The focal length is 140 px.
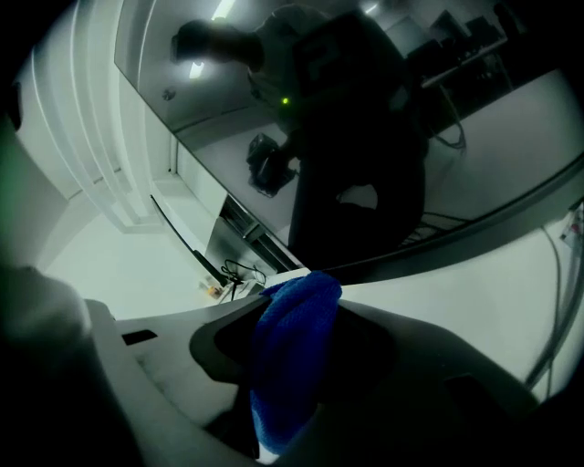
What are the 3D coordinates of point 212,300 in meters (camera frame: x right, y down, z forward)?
(-0.639, 0.566, 0.944)

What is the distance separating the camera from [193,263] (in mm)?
998

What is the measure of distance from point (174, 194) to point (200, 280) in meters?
0.740

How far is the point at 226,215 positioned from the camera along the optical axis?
109.0cm

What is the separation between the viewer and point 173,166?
2.845 ft

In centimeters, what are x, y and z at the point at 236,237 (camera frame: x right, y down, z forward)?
(-15.9, 2.2, 37.9)

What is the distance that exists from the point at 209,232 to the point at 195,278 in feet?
1.334

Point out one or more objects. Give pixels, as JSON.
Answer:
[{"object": "cloth", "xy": [290, 359]}]

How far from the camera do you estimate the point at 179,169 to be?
89.4 cm

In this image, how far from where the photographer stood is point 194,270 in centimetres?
98.3

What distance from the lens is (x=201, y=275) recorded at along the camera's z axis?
97.5cm

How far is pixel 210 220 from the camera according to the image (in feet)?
3.423

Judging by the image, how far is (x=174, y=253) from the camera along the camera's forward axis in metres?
0.948
